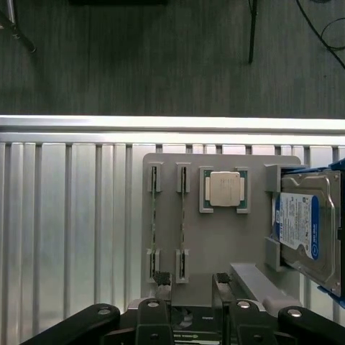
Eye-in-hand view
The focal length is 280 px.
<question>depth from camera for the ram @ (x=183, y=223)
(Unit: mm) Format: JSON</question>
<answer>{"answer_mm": 362}</answer>
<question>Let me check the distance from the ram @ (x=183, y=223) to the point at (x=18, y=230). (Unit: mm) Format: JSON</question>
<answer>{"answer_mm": 217}</answer>
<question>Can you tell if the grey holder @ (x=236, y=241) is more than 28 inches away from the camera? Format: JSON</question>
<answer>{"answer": false}</answer>
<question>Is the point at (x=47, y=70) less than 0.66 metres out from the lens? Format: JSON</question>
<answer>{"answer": false}</answer>
